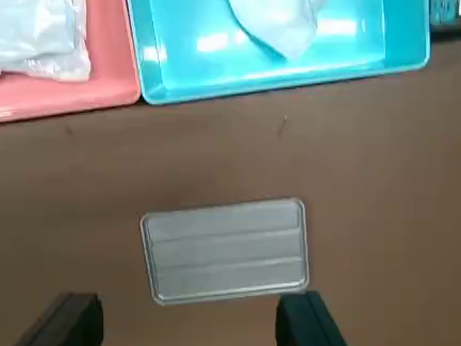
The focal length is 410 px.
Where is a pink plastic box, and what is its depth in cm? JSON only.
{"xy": [13, 116], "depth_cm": 48.9}
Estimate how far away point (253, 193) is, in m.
0.59
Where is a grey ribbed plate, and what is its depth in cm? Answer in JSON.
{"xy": [225, 248], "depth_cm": 60.8}
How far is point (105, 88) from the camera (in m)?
0.56
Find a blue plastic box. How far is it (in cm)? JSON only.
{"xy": [395, 62], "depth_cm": 50.8}
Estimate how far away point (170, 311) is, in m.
0.63
